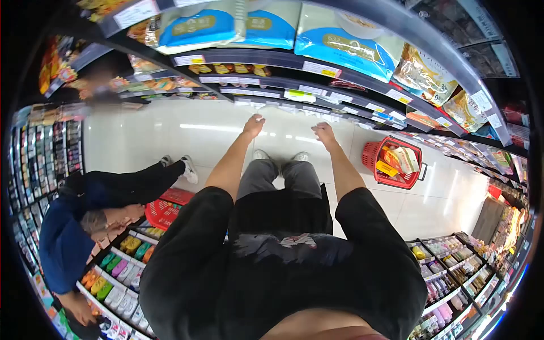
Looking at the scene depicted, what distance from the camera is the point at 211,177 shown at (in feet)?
1.265

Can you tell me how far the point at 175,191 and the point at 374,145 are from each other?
1.661 metres

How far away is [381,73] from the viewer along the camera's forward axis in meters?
0.319

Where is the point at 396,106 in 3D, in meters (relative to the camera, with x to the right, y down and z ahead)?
(0.537, -0.292, 0.585)

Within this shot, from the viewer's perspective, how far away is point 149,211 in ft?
3.642

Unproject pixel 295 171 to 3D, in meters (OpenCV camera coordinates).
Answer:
(0.105, -0.006, 0.847)

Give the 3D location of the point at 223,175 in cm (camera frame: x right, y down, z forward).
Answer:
(-11.9, 0.5, 39.8)

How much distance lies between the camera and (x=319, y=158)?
4.254 feet

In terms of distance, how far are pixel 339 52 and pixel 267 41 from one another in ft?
0.543

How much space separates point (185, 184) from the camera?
4.353ft

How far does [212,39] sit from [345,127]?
1181mm

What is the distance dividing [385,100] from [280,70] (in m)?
0.453

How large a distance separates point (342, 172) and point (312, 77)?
368 millimetres

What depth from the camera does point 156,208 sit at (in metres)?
1.176

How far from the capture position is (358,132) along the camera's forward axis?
124.6 centimetres

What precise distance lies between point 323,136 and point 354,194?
0.906ft

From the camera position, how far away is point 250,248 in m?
0.273

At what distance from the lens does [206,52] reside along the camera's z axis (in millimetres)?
356
